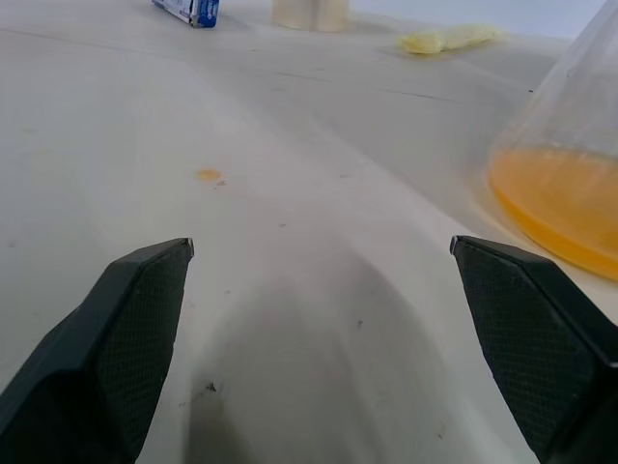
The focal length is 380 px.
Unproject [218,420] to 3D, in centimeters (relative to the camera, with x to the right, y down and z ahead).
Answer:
(-1.9, 4.2, 8.5)

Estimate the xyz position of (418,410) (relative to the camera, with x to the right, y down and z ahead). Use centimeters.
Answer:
(2.8, 4.3, 9.1)

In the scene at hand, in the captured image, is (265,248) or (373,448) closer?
(373,448)

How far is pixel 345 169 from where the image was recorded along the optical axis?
0.18 m

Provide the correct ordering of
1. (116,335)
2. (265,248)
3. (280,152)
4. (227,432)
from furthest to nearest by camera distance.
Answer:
(280,152) → (265,248) → (227,432) → (116,335)

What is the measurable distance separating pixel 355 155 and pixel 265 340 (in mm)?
122

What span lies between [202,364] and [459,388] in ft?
0.21

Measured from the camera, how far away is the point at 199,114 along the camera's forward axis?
0.706 ft

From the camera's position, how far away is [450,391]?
9.4 cm

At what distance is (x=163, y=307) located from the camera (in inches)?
3.34

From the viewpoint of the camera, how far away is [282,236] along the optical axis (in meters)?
0.14

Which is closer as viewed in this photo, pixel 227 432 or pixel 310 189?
pixel 227 432

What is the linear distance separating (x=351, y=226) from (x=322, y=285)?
3.5 centimetres

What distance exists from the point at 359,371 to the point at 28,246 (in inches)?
4.24

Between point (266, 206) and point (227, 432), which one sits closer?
point (227, 432)

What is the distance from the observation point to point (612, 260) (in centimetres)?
14.4

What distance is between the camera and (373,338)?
0.10 metres

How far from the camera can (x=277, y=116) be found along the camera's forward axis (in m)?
0.23

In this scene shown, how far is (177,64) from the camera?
0.943 ft

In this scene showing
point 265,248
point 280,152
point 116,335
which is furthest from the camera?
point 280,152

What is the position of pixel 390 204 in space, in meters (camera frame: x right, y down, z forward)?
(0.037, -0.011, 0.161)

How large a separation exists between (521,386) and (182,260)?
82 mm
